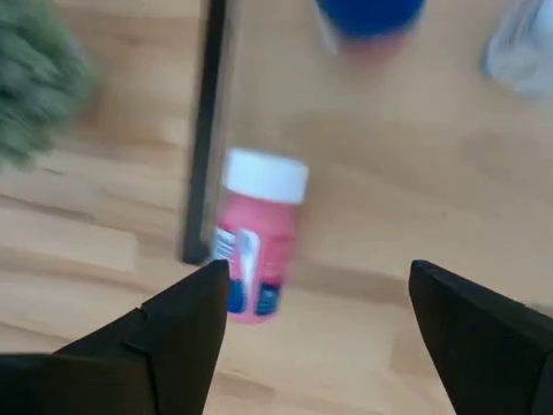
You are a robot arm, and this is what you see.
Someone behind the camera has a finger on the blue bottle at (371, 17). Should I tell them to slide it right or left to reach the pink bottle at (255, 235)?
Left.
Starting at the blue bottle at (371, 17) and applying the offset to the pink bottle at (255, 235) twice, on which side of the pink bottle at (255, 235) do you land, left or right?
Left.
